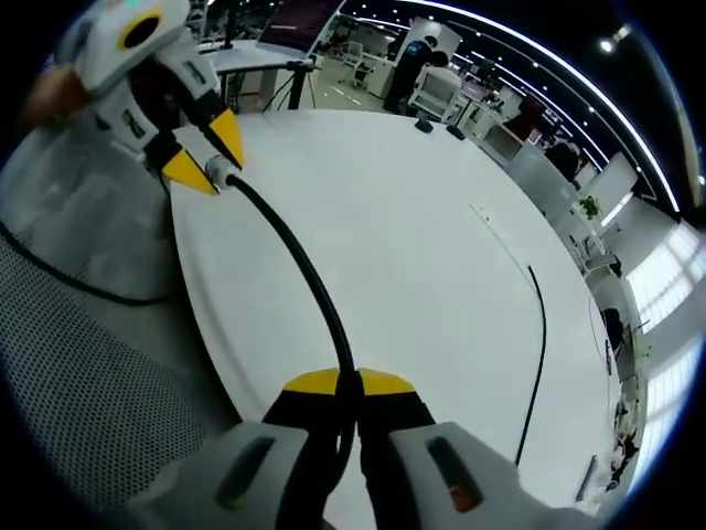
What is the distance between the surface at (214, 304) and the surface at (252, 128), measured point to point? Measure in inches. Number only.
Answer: 15.5
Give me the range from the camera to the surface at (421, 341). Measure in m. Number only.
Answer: 0.267
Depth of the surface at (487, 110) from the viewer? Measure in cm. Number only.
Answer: 319.6
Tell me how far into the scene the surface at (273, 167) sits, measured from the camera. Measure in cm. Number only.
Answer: 35.0
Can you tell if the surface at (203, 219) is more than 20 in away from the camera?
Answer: no
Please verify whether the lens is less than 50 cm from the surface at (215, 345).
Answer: yes
